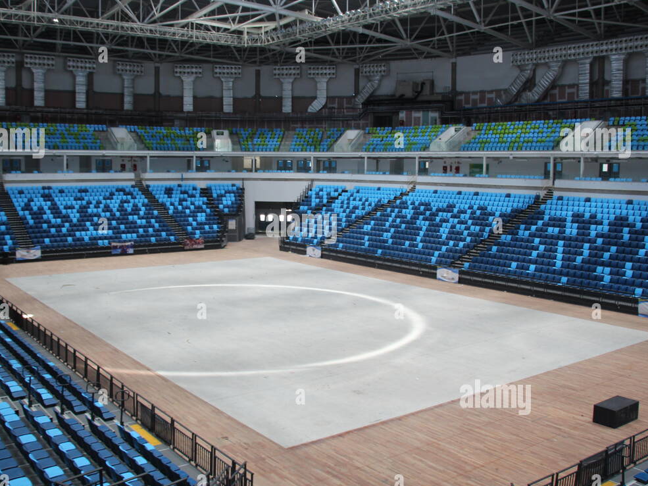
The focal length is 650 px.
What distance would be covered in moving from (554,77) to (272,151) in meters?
20.6

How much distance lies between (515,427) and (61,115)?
44090 mm

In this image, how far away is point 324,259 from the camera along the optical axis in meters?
38.4

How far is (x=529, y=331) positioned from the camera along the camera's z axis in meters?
22.2

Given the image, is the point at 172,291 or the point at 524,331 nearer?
the point at 524,331

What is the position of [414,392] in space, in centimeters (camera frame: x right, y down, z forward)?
(222, 369, 1609)

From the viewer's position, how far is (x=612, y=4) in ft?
118

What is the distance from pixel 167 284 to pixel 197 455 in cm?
1854

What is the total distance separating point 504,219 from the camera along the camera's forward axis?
115 ft

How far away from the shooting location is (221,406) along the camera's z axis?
1492 centimetres

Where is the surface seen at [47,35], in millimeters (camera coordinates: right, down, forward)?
(-20035, -15064, 46886)

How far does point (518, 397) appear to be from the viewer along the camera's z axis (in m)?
15.7

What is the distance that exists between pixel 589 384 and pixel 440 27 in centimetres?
3577

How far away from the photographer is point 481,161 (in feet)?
143

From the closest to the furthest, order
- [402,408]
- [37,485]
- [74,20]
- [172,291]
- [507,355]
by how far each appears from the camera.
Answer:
[37,485]
[402,408]
[507,355]
[172,291]
[74,20]

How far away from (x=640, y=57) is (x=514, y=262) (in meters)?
18.5

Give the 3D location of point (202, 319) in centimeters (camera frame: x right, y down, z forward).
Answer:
(-432, 272, 2303)

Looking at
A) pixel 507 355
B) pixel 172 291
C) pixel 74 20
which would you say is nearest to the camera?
pixel 507 355

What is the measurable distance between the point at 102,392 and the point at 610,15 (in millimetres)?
38167

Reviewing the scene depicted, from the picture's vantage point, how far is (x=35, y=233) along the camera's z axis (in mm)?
37084

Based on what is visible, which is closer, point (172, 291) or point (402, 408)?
point (402, 408)

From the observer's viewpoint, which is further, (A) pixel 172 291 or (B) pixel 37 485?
(A) pixel 172 291

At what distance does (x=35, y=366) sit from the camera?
15.0m
